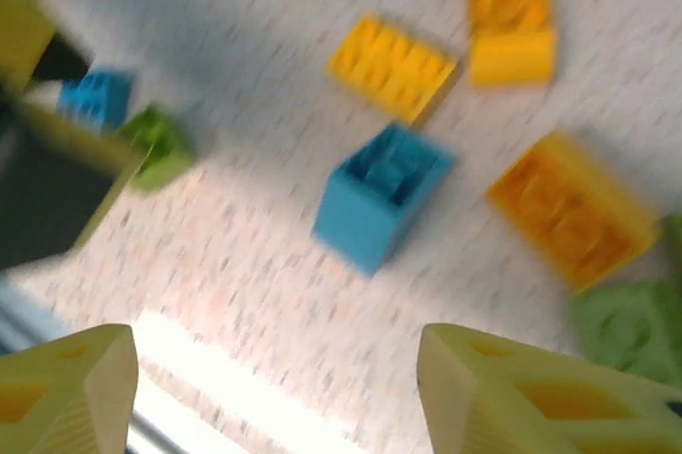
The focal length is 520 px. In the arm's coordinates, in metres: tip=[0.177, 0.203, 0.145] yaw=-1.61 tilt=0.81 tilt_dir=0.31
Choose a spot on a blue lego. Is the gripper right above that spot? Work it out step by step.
Blue lego: pixel (381, 195)
Where the gripper would land: (389, 327)
Offset right in the image ≈ 0.005 m
Offset up in the image ≈ 0.048 m
Image right, in the arm's axes = (cos(yaw), sin(yaw)) = (cos(-1.61), sin(-1.61)) = (-0.039, -0.999)
Image up, in the arm's axes = (-sin(yaw), cos(yaw)) = (0.999, -0.039)
Move = offset right * image right + offset up * image up = 0.005 * (-0.039, -0.999) + 0.048 * (0.999, -0.039) = (0.048, -0.007) m
Target = tip + move = (0.177, 0.203) + (0.048, -0.007) = (0.225, 0.196) m
Length of the move = sqrt(0.048^2 + (-0.007)^2) = 0.049 m
Lined up (within 0.02 m)? 0.049 >= 0.02, so no
